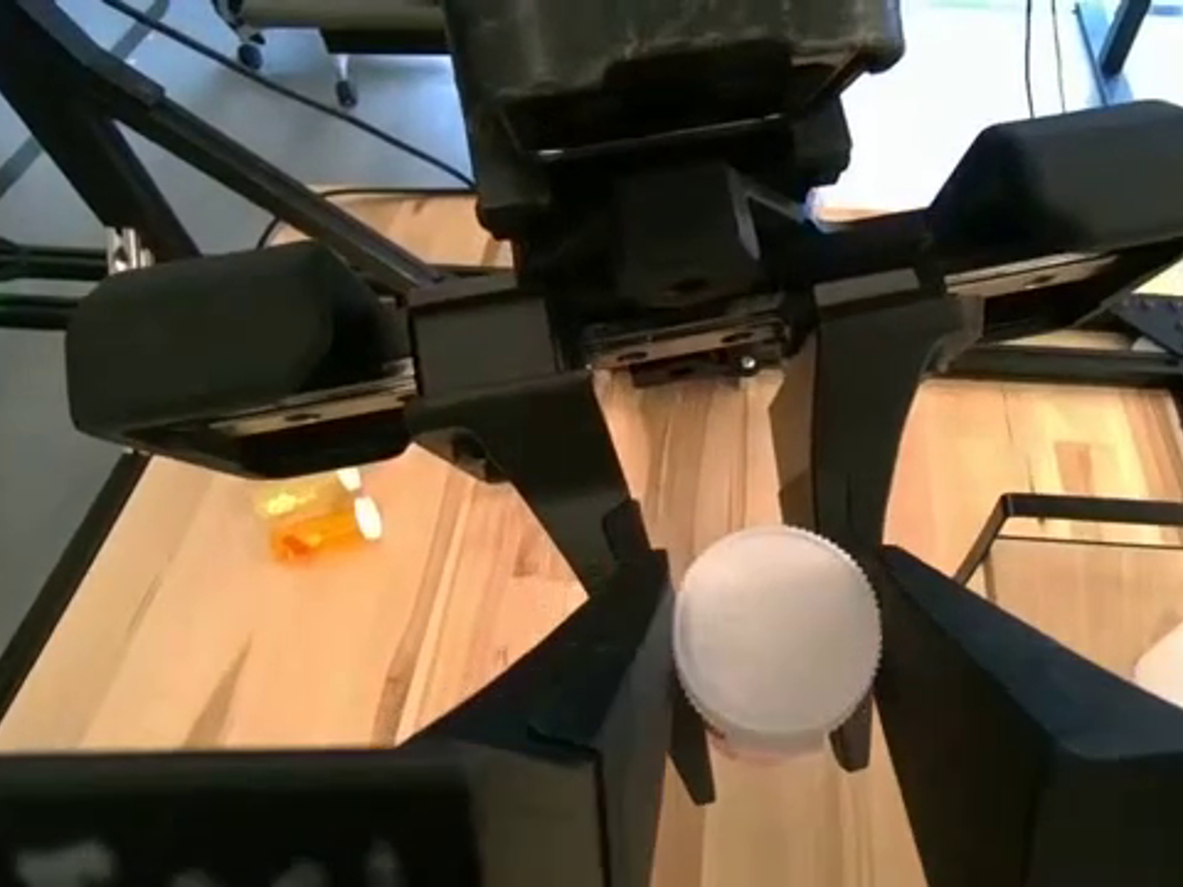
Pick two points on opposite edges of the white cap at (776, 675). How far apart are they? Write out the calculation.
Actual span: about 2.7 cm
Endpoints: (776, 526), (776, 757)
Apparent span = 757 - 526 = 231 px
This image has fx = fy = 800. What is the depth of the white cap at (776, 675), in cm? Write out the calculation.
Distance from the camera = focal length * actual span / apparent span = 800 * 2.7 / 231 = 9.4 cm
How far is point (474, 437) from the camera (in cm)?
13.2
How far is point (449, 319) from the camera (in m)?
0.125
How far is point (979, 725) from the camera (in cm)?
7.0
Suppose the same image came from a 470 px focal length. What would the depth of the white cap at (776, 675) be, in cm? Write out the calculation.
Distance from the camera = focal length * actual span / apparent span = 470 * 2.7 / 231 = 5.5 cm
